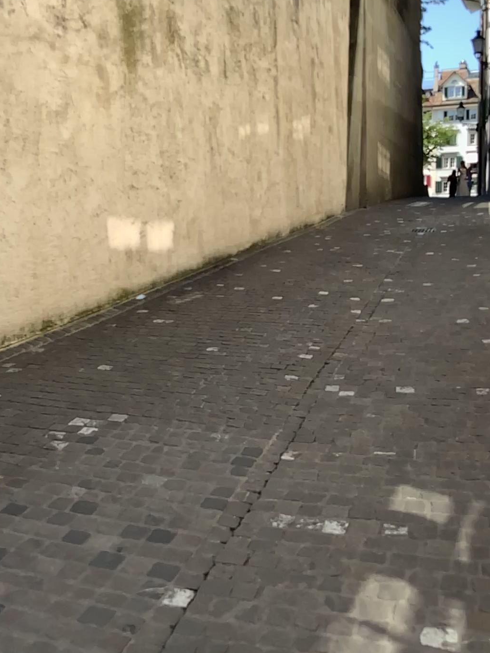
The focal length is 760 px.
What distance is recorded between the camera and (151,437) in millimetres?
4009

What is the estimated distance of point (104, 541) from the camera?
9.78ft

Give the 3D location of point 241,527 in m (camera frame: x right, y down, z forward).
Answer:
(-0.02, 0.80, 3.10)

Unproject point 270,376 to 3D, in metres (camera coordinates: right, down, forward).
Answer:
(0.16, 0.33, 5.04)

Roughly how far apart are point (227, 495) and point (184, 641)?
40.0 inches

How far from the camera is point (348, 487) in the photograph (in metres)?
3.40

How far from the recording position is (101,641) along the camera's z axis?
7.87ft

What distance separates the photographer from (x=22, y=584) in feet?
8.76

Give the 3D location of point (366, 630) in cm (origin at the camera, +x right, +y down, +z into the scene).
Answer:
(37, 93, 241)

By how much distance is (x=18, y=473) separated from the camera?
11.6 ft

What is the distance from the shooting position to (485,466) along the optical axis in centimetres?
350

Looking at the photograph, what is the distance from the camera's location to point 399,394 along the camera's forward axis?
15.1 ft

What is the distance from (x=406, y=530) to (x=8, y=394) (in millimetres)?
2623

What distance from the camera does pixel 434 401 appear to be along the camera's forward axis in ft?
14.5
